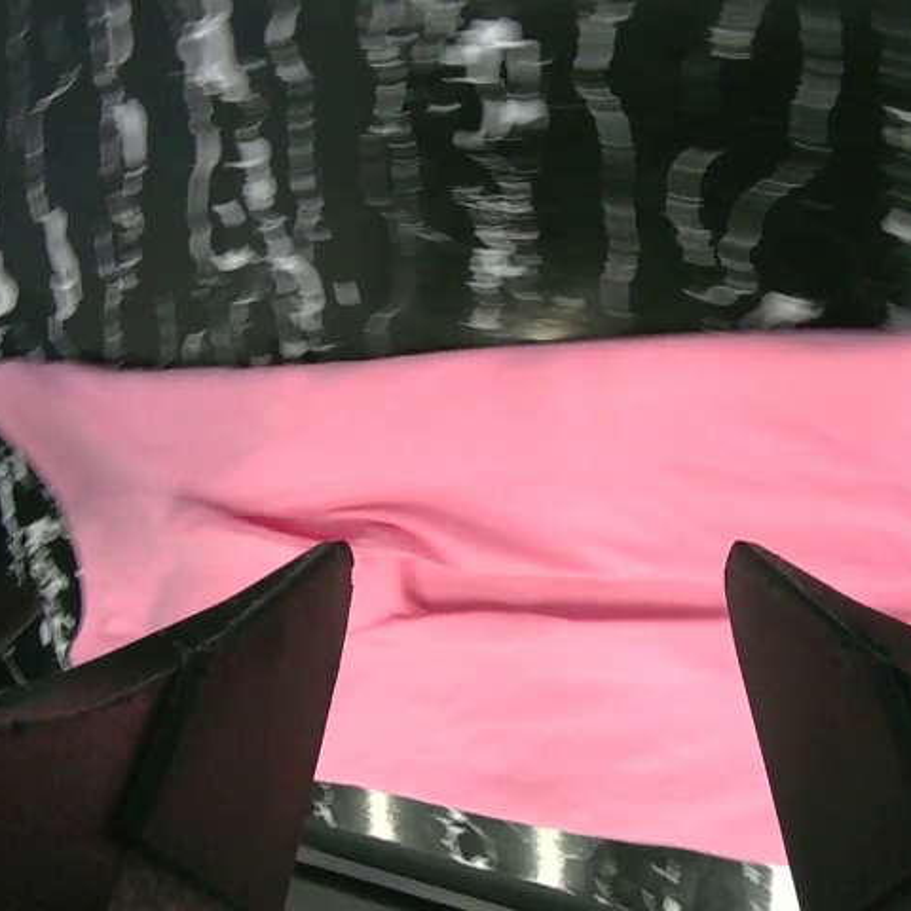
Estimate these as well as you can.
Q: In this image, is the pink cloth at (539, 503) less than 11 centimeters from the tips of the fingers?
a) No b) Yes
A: a
